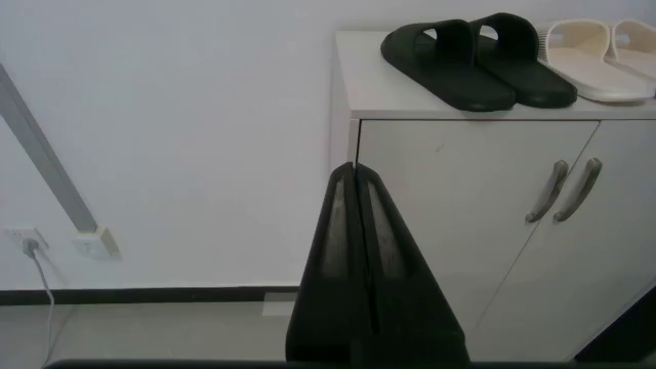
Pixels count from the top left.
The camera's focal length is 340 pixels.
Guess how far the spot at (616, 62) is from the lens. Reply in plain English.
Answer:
37.6 centimeters, roughly.
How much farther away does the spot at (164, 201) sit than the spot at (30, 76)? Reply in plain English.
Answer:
It's 17.2 centimeters deeper.
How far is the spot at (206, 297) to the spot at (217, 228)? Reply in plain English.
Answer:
Straight line: 27.4 centimeters.
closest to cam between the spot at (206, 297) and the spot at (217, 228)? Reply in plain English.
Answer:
The nearer one is the spot at (217, 228).
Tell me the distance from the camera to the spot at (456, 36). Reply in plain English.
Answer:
It's roughly 38.1 centimeters from the lens.
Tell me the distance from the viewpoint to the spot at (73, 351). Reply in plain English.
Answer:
About 81.7 centimeters.
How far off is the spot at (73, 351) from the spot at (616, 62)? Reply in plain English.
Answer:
It comes to 119.2 centimeters.
